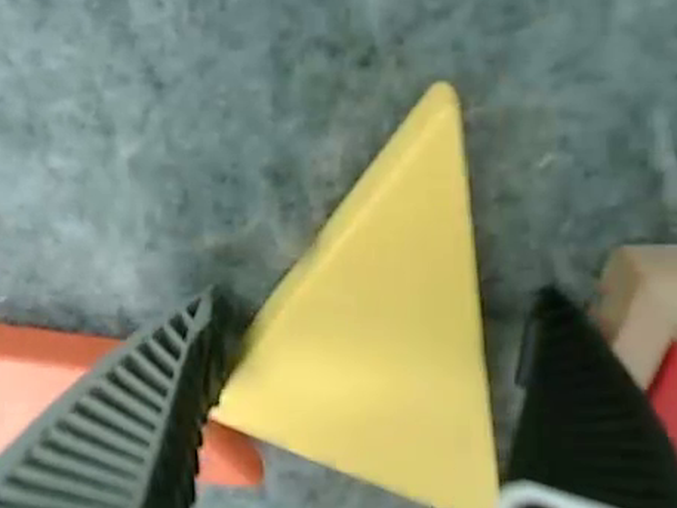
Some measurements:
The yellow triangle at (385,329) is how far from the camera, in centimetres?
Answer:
11.0 centimetres
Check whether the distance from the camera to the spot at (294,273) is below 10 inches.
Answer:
yep
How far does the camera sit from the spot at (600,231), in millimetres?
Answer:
109 millimetres
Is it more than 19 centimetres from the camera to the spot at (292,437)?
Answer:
nope
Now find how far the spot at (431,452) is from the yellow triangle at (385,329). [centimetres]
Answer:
3.0 centimetres
